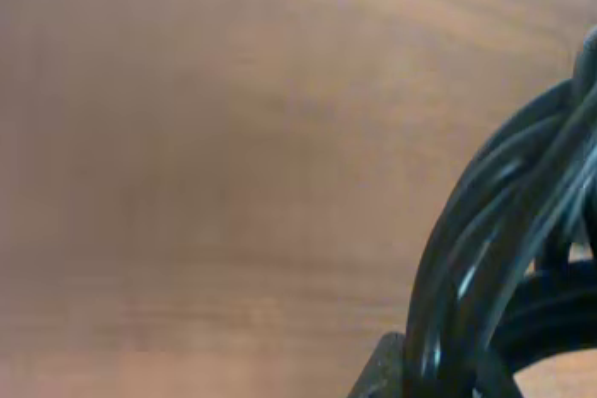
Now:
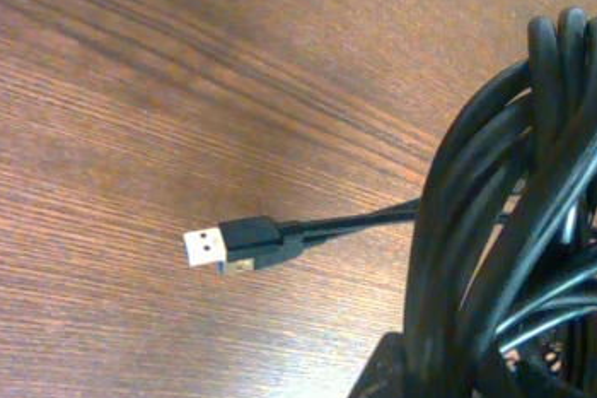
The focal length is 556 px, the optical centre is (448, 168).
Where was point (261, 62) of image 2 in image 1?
[336, 287]
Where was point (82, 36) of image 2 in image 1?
[210, 323]
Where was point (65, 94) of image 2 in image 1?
[210, 373]
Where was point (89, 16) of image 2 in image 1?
[210, 306]
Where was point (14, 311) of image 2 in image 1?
out of view
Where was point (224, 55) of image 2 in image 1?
[308, 294]
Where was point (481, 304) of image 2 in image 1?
on the gripper
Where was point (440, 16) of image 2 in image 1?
hidden
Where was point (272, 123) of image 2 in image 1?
[357, 333]
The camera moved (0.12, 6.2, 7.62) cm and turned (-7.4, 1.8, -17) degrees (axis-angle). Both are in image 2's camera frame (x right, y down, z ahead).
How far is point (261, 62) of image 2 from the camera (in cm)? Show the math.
Match in image 1: (336, 287)
Lens distortion: small
With the camera's turn undone = (336, 287) rotated by (7.4, -1.8, 17) degrees = (300, 175)
Parallax in y = 175 − 62 = 113 px
Pixels from centre = 175 − 168 = 7 px
Depth = (focal length × move down − pixels from centre × move ahead) ÷ parallax = (556 × 6.2 − 7 × 7.62) ÷ 113 = (3447.2 − 53.34) ÷ 113 = 3393.86 ÷ 113 = 30.0 cm
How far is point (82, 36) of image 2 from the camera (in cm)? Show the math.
Match in image 1: (210, 323)
Lens distortion: small
With the camera's turn undone = (210, 323) rotated by (7.4, -1.8, 17) degrees = (170, 173)
Parallax in y = 173 − 36 = 137 px
Pixels from centre = 173 − 168 = 5 px
Depth = (focal length × move down − pixels from centre × move ahead) ÷ parallax = (556 × 6.2 − 5 × 7.62) ÷ 137 = (3447.2 − 38.1) ÷ 137 = 3409.1 ÷ 137 = 24.9 cm
